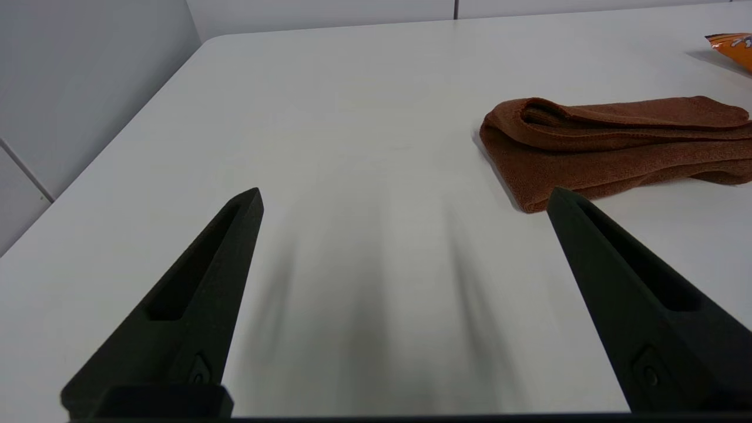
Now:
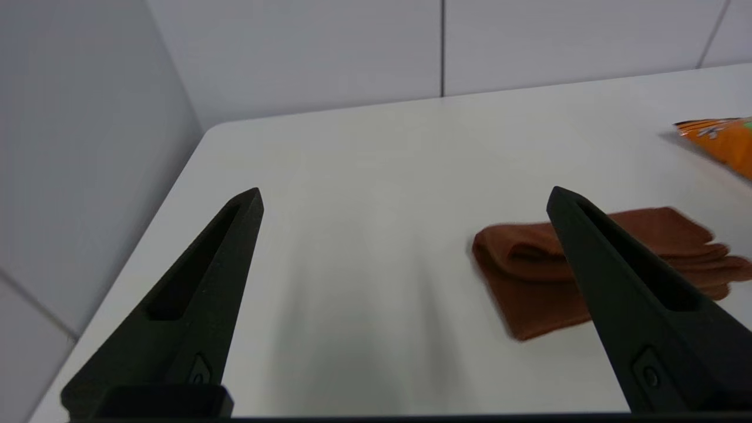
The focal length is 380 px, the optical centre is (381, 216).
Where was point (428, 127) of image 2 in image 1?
[437, 43]
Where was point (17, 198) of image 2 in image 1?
out of view
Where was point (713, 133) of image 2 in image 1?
[749, 41]
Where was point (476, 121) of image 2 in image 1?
[488, 40]
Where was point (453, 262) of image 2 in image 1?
[458, 147]
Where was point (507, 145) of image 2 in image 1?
[521, 58]
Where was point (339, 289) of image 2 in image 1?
[333, 166]
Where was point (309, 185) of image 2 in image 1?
[308, 86]
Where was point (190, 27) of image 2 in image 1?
out of view
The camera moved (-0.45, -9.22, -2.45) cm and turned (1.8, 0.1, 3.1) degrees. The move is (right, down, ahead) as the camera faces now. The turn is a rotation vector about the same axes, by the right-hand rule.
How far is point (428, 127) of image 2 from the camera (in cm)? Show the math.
In image 1: (437, 43)
Lens distortion: small
Without the rotation = (437, 43) rotated by (-1.8, -0.1, -3.1) degrees = (427, 55)
Parallax in y = 55 - 127 = -72 px
Pixels from centre = 55 - 216 = -161 px
Depth = (focal length · move down - pixels from centre · move ahead) / parallax = (380 · (-9.22) - (-161) · (-2.45)) / (-72) = (-3503.6 - 394.45) / (-72) = -3898.05 / (-72) = 54.1 cm
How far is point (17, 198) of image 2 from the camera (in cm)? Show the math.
In image 1: out of view, so can't triangulate
Estimated depth ≈ 29.0 cm
